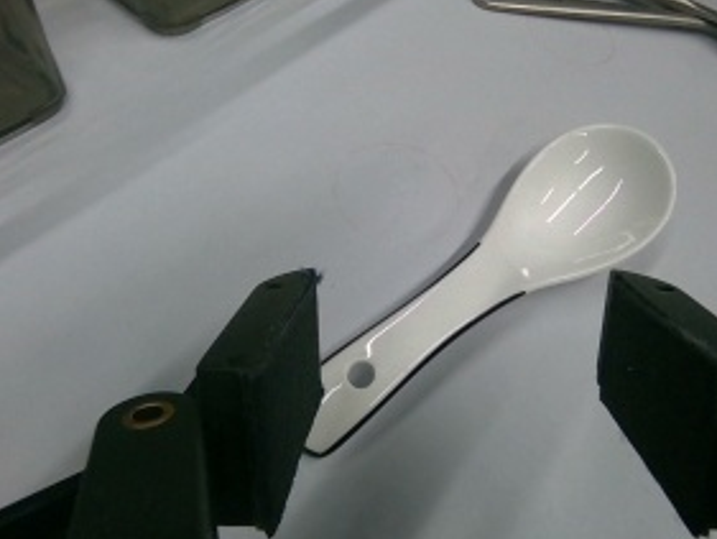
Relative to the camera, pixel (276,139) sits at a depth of 7.0 inches.
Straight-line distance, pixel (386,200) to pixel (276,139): 1.6 inches.
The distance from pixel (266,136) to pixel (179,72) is 1.5 inches.
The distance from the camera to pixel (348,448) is 5.3 inches.
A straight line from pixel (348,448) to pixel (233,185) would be 3.2 inches long.
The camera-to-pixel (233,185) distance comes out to 6.5 inches.
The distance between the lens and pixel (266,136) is 7.0 inches.
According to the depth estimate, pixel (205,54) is 7.5 inches from the camera.
